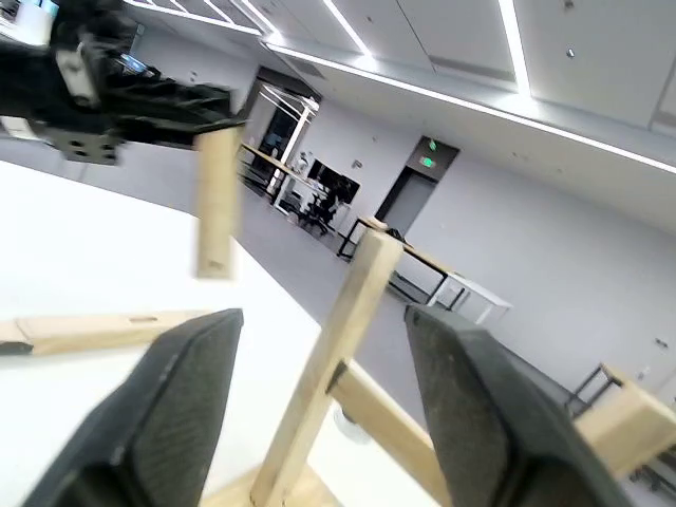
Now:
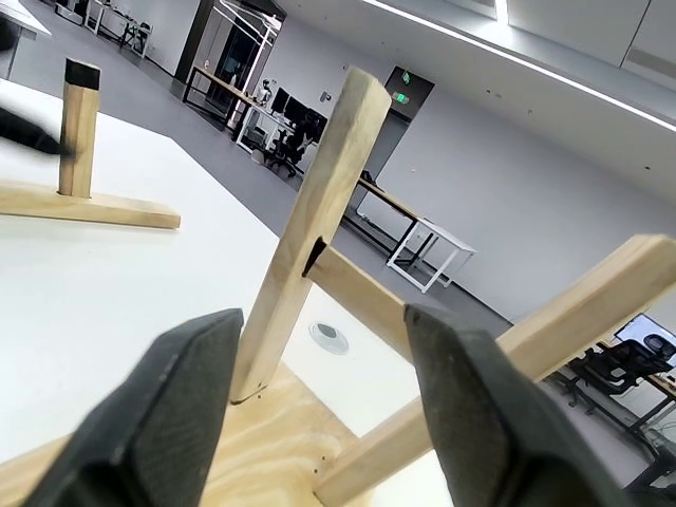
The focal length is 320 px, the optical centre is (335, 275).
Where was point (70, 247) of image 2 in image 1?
[134, 346]
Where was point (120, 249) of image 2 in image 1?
hidden
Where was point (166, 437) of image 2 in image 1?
on the gripper
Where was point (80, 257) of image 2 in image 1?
hidden
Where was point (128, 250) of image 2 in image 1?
hidden
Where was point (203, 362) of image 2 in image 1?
on the gripper
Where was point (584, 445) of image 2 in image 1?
on the gripper
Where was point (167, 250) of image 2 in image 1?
hidden
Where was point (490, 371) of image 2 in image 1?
on the gripper
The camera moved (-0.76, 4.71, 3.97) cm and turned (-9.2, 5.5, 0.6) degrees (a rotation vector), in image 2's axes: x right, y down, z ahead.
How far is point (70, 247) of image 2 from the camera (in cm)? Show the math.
Same point in image 1: (134, 346)
Lens distortion: small
With the camera's turn undone = (134, 346) rotated by (9.2, -5.5, -0.6) degrees = (94, 299)
Disparity in y = 299 − 247 = 52 px
Pixels from centre = 299 − 275 = 24 px
Depth = (focal length × move down − pixels from centre × move ahead) ÷ disparity = (320 × 4.71 − 24 × 3.97) ÷ 52 = (1507.2 − 95.28) ÷ 52 = 1411.92 ÷ 52 = 27.2 cm
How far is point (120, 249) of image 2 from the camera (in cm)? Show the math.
Same point in image 1: hidden, so can't triangulate
Depth ≈ 30.7 cm
